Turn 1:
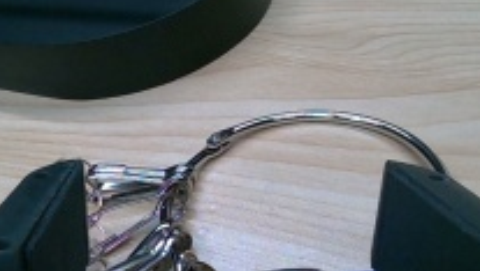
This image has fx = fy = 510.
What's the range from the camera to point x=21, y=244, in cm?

6.6

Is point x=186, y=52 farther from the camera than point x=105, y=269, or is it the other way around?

point x=186, y=52

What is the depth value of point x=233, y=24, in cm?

22.6

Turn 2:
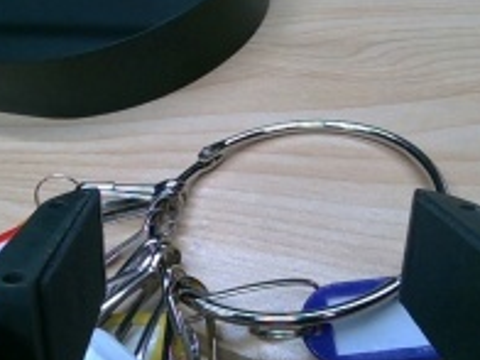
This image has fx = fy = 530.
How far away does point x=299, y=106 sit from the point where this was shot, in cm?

20.3

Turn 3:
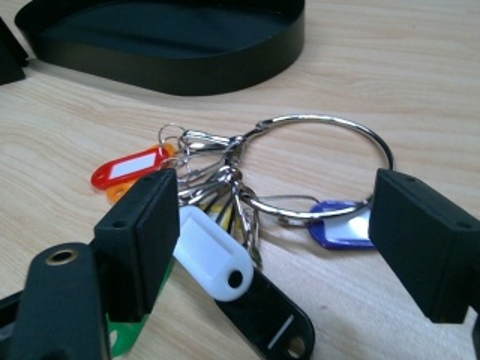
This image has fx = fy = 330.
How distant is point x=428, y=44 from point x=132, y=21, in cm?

28.8

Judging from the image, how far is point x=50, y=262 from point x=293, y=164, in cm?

13.5

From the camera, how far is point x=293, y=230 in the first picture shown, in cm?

15.6

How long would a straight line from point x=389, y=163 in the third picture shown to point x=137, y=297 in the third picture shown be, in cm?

14.4

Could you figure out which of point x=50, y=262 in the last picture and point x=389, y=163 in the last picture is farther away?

point x=389, y=163 in the last picture

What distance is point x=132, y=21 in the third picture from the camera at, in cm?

35.1

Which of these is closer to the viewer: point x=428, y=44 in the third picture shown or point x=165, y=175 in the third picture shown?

point x=165, y=175 in the third picture shown

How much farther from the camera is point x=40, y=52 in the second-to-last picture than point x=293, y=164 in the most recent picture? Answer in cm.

9.8

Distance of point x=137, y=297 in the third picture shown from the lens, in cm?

7.0

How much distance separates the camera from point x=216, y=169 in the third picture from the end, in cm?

18.0

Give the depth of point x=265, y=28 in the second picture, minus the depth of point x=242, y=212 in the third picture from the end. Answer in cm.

8.2

